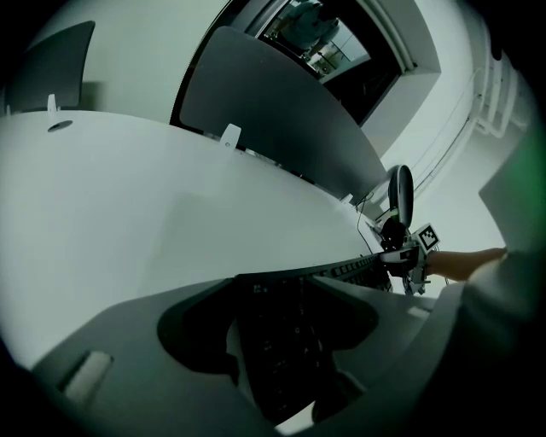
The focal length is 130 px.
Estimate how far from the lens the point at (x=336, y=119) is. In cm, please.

The depth is 28.9 cm.

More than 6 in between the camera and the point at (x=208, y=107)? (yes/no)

Yes.

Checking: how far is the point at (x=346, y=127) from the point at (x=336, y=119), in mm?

49 mm

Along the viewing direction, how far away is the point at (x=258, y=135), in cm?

30.0 cm or so.

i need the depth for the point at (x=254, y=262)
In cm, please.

The depth is 13.9 cm.

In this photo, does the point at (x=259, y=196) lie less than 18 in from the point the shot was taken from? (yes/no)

Yes.

